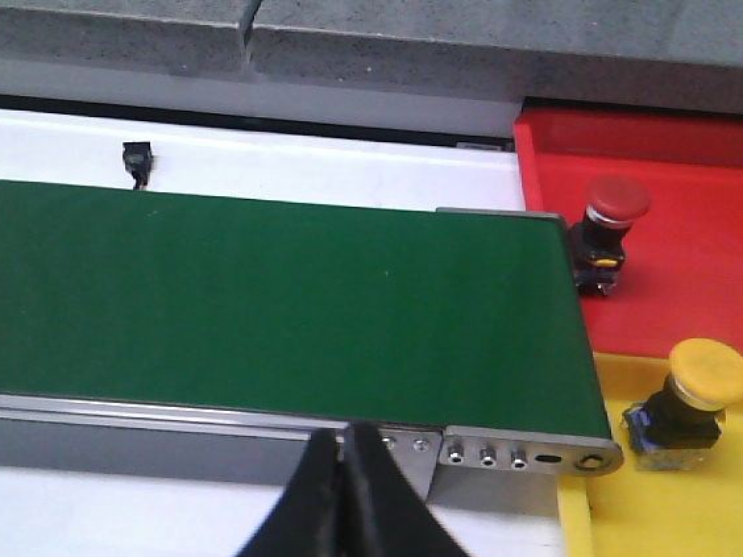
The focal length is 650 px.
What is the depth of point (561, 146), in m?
0.54
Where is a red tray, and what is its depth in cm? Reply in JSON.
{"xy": [693, 273], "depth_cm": 46.0}
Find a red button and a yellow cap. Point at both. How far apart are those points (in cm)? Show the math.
Red button: at (617, 198), depth ≈ 39.3 cm
Yellow cap: at (710, 371), depth ≈ 30.9 cm
Difference in the image plane ≈ 9.6 cm
Depth difference = 39.3 − 30.9 = 8.4 cm
Total distance = √(difference in the image plane² + depth difference²) = √(9.6² + 8.4²) = 12.8 cm
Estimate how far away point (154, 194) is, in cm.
39.3
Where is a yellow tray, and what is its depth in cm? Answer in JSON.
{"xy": [664, 545], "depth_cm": 32.8}
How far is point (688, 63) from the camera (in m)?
0.47
